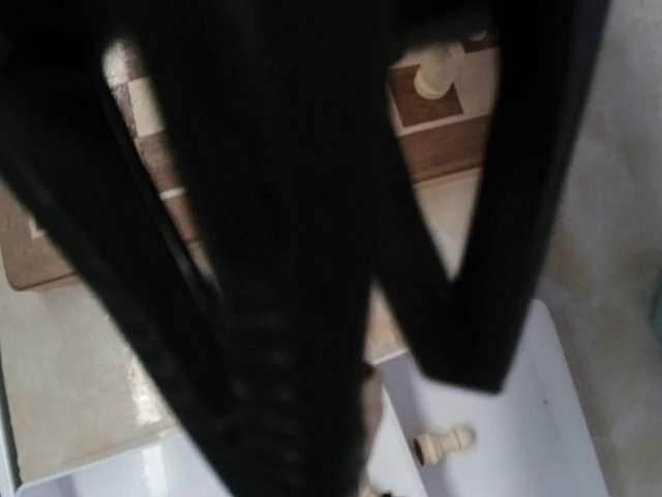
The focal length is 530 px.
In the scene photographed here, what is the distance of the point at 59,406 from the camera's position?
0.841 feet

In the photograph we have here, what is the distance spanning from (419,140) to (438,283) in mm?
165

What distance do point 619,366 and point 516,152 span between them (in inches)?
9.87

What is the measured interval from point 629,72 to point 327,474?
0.312m

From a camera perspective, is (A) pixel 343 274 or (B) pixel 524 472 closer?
(A) pixel 343 274

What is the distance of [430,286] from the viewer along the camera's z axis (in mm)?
89

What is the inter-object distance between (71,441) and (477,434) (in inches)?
8.33

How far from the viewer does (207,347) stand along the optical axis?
59 mm

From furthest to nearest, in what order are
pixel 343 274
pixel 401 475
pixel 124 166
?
pixel 401 475 > pixel 124 166 > pixel 343 274

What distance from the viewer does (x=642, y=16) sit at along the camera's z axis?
0.277 m

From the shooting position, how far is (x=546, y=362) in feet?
0.816

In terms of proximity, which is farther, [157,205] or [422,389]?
[422,389]

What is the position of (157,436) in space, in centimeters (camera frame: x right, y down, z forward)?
(-8.3, 9.2, 24.6)

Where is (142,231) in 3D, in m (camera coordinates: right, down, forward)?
(-0.021, -0.002, 0.059)

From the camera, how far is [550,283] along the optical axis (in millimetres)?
263

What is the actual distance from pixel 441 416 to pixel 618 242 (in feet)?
0.439

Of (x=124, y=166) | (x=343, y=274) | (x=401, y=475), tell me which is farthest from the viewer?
(x=401, y=475)

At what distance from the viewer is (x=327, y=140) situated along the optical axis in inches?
1.29

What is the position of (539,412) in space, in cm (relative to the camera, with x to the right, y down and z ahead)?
(11.0, 8.4, 25.4)

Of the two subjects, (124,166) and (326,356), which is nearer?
(326,356)

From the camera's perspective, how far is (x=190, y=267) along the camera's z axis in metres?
0.063

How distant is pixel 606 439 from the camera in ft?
0.840

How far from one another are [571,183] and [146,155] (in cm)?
21.9
